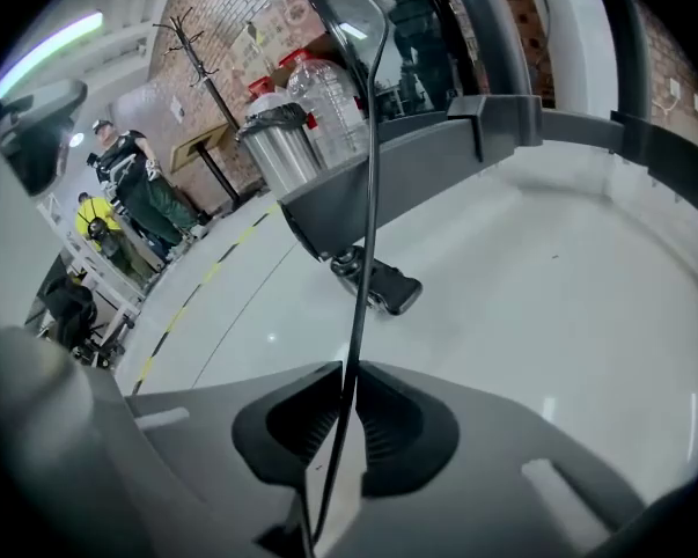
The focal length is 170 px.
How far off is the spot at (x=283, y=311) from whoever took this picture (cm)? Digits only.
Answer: 22.3
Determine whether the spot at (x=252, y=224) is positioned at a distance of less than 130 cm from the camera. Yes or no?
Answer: Yes
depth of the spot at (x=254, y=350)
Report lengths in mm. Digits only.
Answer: 199
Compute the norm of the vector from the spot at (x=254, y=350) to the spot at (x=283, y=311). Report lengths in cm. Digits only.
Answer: 6.2
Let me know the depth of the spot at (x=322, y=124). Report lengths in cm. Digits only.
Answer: 51.9
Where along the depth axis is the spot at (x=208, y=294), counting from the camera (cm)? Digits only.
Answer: 35.6
